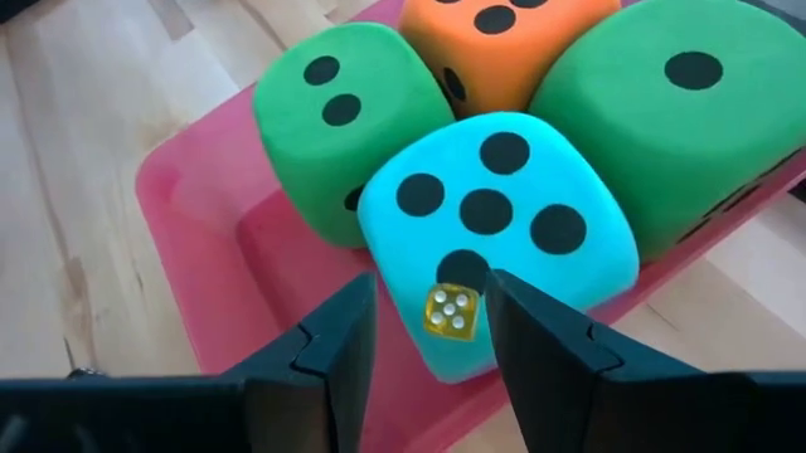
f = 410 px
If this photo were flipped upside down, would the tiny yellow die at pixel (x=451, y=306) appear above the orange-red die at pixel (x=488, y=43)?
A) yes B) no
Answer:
A
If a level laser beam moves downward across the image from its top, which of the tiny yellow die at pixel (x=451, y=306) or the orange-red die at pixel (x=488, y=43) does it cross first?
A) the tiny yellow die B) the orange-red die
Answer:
B
